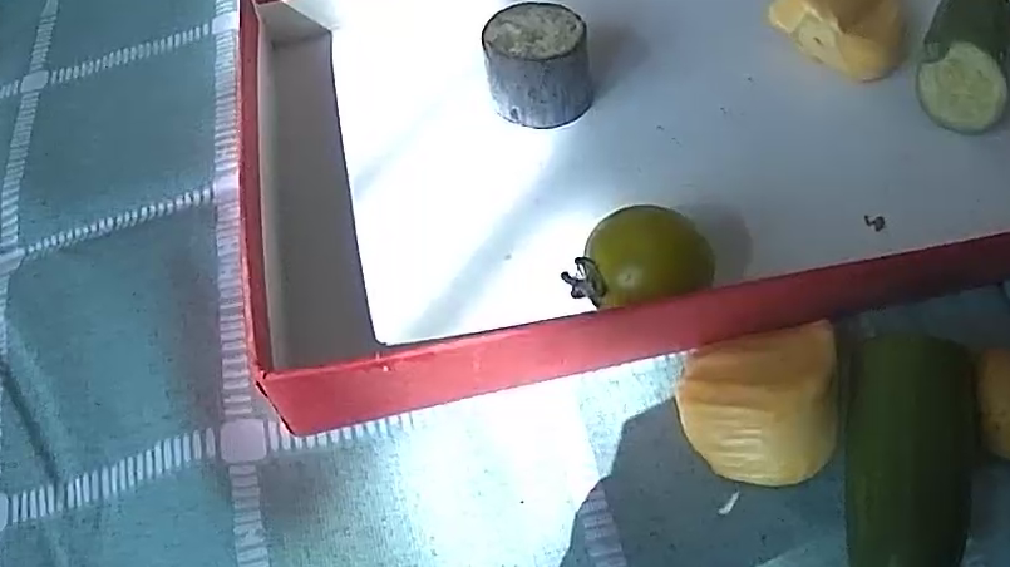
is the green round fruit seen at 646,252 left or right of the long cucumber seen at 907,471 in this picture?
Left.
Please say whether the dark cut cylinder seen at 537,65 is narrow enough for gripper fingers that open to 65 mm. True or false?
True.
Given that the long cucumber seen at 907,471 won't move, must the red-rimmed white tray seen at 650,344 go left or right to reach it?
Right.
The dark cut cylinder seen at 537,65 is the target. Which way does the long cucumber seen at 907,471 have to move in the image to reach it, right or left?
Left.
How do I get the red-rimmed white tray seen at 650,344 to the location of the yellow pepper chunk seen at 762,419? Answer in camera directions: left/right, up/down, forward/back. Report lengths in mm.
Right by 23 mm, down by 20 mm and back by 25 mm.
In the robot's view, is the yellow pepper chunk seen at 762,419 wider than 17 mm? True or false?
True.
